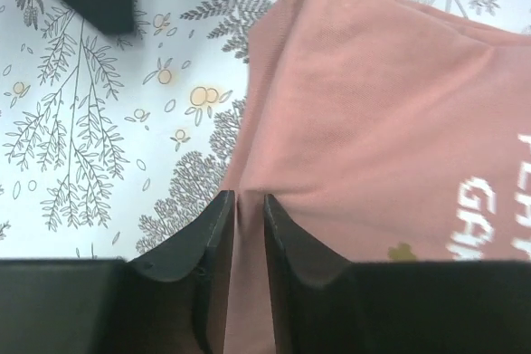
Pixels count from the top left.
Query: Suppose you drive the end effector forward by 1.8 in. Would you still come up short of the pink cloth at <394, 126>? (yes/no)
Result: no
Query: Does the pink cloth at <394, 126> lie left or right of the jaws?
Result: right
